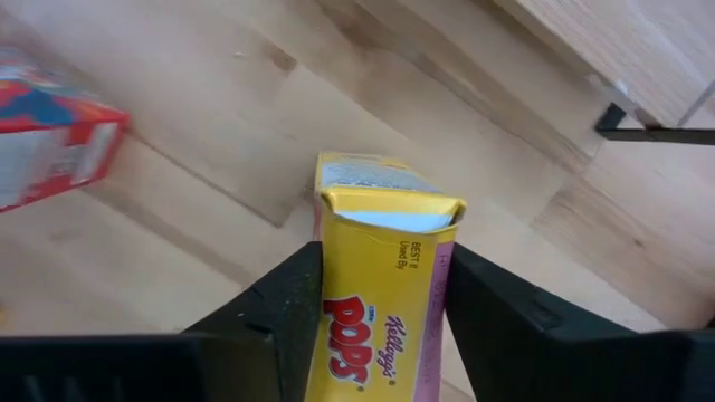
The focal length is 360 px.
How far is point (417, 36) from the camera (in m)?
0.202
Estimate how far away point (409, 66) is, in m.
0.205
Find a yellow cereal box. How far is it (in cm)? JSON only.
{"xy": [385, 216], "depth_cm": 8.9}
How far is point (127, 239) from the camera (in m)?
0.216
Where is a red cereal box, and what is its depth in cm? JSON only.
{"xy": [60, 127], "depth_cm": 14.9}
